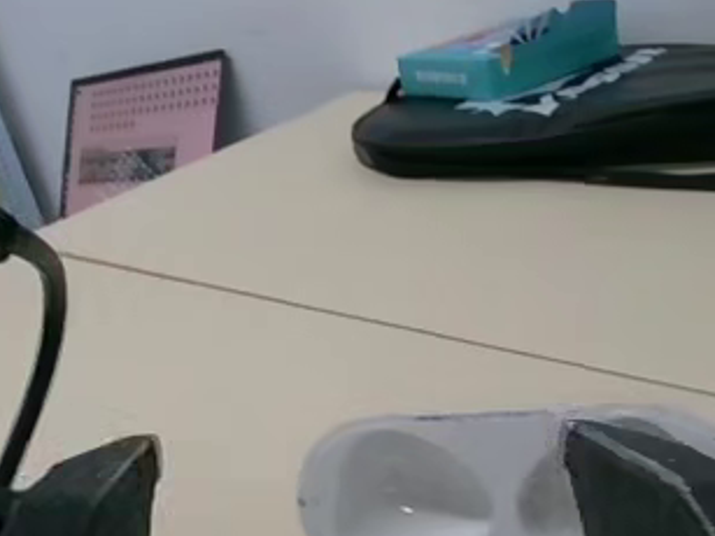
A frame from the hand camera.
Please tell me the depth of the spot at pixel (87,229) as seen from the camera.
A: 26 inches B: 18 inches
A
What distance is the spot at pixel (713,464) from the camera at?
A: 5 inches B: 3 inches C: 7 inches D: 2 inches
B
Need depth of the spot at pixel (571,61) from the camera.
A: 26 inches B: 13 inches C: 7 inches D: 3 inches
A
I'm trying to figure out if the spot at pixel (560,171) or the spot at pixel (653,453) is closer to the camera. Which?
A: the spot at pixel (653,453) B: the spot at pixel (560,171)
A
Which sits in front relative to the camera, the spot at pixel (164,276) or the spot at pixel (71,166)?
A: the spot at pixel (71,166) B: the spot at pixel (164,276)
B
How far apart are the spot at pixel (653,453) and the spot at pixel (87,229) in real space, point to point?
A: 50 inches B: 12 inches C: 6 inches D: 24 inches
D
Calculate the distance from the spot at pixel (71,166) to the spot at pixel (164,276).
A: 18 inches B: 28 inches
B
